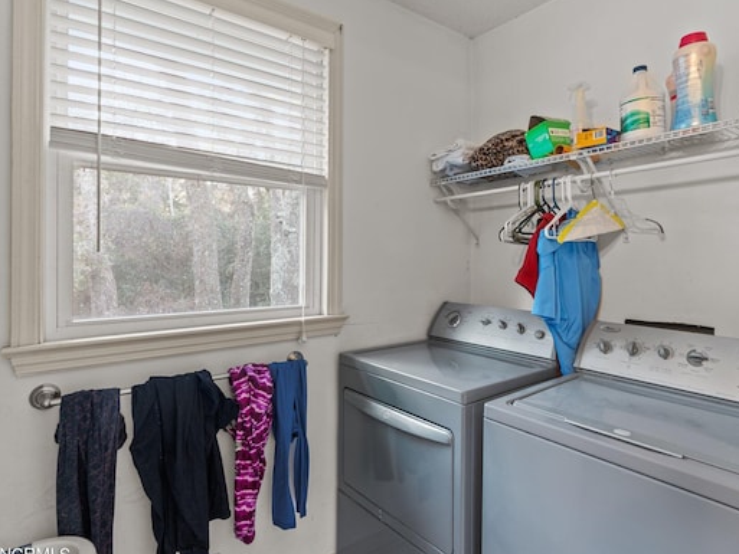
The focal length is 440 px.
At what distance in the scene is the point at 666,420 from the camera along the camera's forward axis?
3.64ft

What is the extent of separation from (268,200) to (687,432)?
1546mm

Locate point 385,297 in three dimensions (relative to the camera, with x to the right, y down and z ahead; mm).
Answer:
(79, 91, 2018)

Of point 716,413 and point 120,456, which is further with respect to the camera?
point 120,456

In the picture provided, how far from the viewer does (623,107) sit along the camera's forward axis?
144cm

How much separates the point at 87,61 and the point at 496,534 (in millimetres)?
1820

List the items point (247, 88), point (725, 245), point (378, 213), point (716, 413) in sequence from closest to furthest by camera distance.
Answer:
point (716, 413) < point (725, 245) < point (247, 88) < point (378, 213)

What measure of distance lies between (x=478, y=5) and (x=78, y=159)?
1.74 m

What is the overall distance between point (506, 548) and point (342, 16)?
2009 millimetres

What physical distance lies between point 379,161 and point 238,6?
0.77 m

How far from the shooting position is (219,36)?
1.60 meters

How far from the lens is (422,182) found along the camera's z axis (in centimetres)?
213

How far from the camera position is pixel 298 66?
69.9 inches

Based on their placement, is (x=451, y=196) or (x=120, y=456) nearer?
(x=120, y=456)

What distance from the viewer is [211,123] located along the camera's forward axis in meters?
1.60

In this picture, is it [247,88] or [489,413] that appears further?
[247,88]

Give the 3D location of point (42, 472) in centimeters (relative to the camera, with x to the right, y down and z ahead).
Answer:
(-93, 56, 135)

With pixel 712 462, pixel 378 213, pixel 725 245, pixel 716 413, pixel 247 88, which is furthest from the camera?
pixel 378 213

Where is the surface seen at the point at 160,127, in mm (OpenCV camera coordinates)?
(-678, -492, 1508)

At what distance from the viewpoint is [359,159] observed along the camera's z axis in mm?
1916

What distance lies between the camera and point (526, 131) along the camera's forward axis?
5.94 ft

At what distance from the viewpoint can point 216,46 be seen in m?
1.60

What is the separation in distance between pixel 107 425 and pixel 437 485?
3.29ft
